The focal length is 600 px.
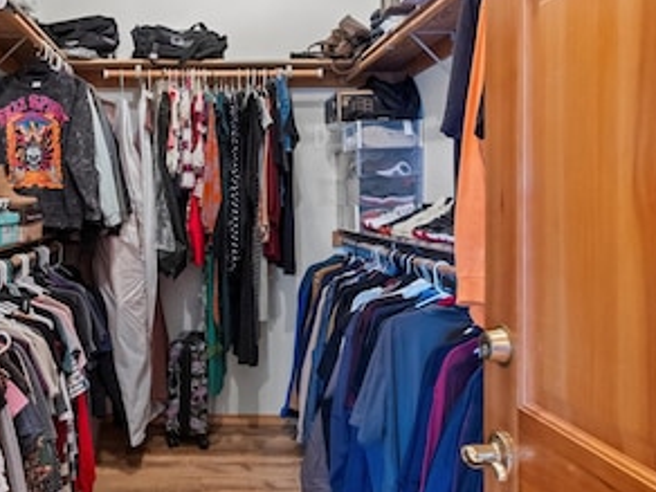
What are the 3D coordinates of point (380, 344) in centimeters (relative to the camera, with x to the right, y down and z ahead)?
(12, 26, 168)

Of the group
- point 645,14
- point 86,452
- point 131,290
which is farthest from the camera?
point 131,290

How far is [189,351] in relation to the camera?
9.64 ft

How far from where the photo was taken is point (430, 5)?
1.91m

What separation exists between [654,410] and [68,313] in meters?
1.66

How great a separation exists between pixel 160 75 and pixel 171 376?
1.51 m

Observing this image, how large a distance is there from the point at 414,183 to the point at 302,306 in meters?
0.76

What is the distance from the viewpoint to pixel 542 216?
88 cm

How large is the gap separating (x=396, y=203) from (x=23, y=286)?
65.7 inches

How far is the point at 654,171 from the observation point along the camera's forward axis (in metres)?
0.70

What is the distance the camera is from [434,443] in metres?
1.38

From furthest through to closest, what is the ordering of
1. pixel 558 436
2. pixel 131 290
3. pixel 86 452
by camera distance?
1. pixel 131 290
2. pixel 86 452
3. pixel 558 436

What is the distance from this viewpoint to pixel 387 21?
2.38 metres

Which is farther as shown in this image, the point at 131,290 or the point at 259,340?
the point at 259,340

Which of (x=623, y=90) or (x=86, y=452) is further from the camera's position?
(x=86, y=452)

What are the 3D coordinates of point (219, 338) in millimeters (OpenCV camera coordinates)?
(-567, 461, 2967)

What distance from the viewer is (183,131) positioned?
2717 millimetres

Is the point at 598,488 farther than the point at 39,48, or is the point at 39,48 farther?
the point at 39,48

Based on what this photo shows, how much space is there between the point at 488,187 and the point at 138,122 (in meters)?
2.12

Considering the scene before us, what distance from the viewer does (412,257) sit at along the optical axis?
7.08 feet

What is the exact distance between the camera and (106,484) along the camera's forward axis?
2503 millimetres

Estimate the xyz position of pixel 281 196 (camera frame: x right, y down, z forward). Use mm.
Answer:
(-250, -245, 2934)

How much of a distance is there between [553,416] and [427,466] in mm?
595
